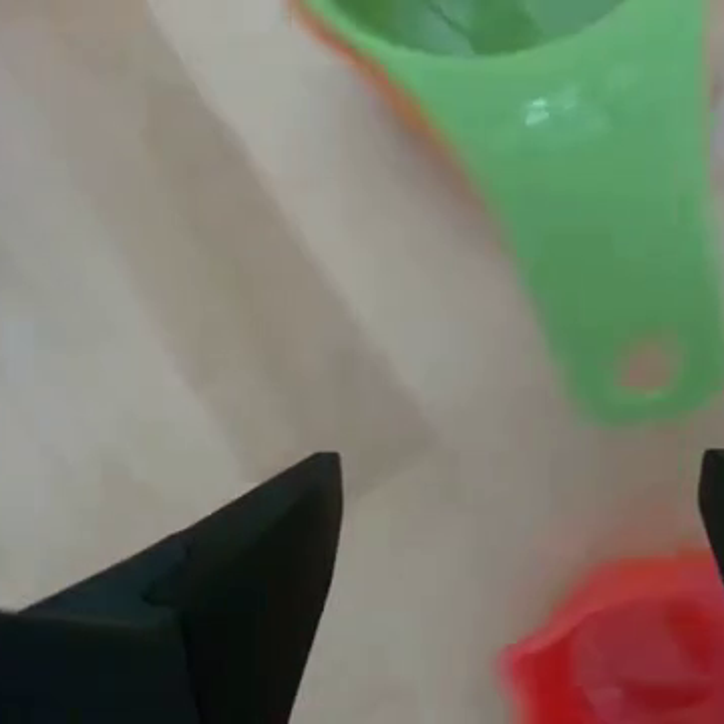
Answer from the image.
Operator question: how far should I jog the arm left/right and up/down to center on the green measuring cup?
[1] right 0.5 centimetres; up 6.1 centimetres [2] right 0.5 centimetres; down 6.1 centimetres
[1] right 0.5 centimetres; up 6.1 centimetres
Moving forward 4.1 centimetres along where it's aimed, does the hand stay short of the green measuring cup?
[1] Yes [2] No
[2] No
